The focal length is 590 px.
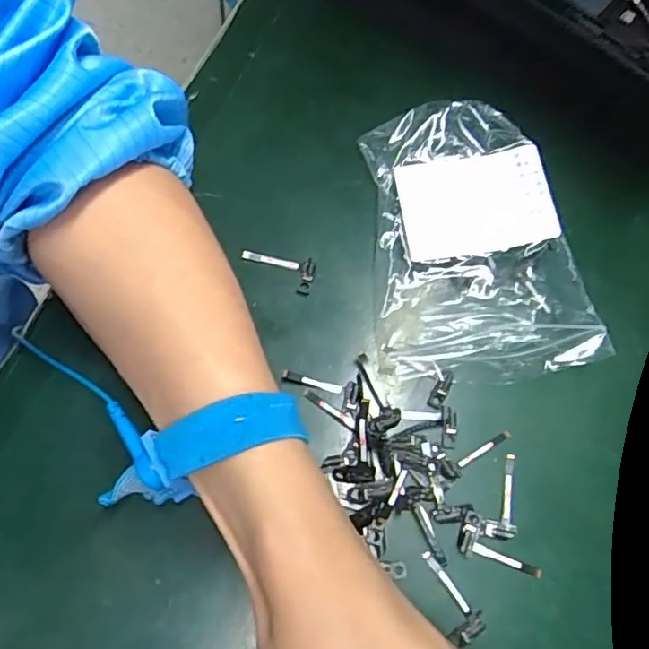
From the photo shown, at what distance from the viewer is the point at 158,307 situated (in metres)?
0.21

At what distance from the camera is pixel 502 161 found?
287 millimetres

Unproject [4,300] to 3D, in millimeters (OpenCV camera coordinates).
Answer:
(-215, -16, 393)

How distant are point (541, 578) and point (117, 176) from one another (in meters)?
0.24

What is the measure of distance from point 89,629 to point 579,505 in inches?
8.33

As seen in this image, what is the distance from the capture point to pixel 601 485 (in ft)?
0.85

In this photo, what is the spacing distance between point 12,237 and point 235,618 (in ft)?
0.58

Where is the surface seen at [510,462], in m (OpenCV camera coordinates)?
(0.083, 0.062, 0.260)

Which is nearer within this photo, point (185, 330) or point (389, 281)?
point (185, 330)

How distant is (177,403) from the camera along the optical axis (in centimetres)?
20.8

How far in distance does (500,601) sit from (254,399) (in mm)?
138

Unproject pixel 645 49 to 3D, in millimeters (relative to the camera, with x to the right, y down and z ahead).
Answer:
(134, -115, 245)

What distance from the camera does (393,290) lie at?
27.5cm

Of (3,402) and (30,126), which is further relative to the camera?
(3,402)

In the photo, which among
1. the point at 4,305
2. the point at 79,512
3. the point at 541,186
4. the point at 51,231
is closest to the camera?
the point at 51,231

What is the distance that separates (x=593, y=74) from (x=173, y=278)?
208mm

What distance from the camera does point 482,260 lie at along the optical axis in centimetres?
27.8

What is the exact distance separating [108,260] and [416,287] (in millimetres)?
136

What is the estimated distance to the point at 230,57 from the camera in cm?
32.9

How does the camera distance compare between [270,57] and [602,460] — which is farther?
[270,57]

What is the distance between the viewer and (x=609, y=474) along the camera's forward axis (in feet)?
0.85

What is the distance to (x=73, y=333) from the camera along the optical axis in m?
0.25

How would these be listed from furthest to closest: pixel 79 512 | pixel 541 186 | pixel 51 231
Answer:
1. pixel 541 186
2. pixel 79 512
3. pixel 51 231
